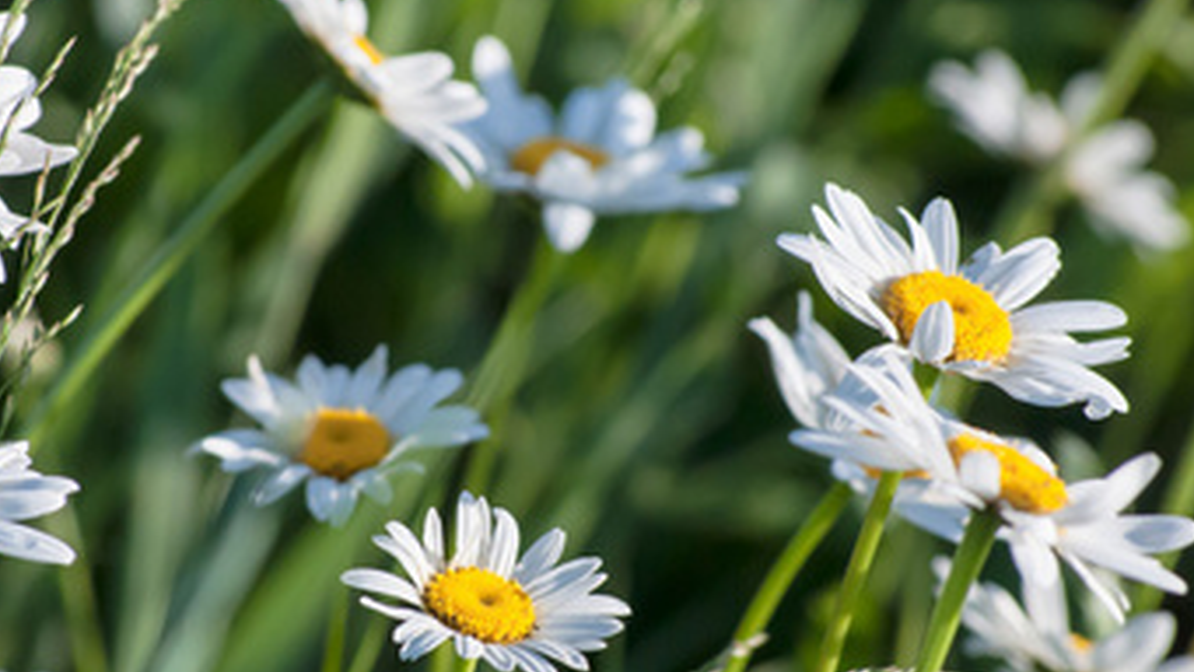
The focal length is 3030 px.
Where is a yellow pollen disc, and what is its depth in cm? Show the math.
Location: (968, 309)
Endpoints: (887, 285), (1010, 341)
Size in the image = sqrt((1010 - 887)^2 + (341 - 285)^2) = 135 px
Physical size: about 1.7 cm
Distance from the camera = focal length * physical size / size in the image = 3030 * 1.7 / 135 = 38.2 cm
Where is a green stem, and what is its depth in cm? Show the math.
Location: (180, 253)
Endpoints: (26, 432), (323, 82)
Size in the image = sqrt((323 - 26)^2 + (432 - 82)^2) = 459 px
Physical size: about 6.3 cm
Distance from the camera = focal length * physical size / size in the image = 3030 * 6.3 / 459 = 41.6 cm
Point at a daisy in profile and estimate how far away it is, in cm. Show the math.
Location: (1003, 484)
Endpoints: (828, 400), (1185, 586)
Size in the image = sqrt((1185 - 828)^2 + (586 - 400)^2) = 403 px
Physical size: about 4.8 cm
Distance from the camera = focal length * physical size / size in the image = 3030 * 4.8 / 403 = 36.1 cm
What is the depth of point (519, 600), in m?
0.383
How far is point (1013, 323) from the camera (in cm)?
39.3
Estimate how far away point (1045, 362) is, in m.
0.380
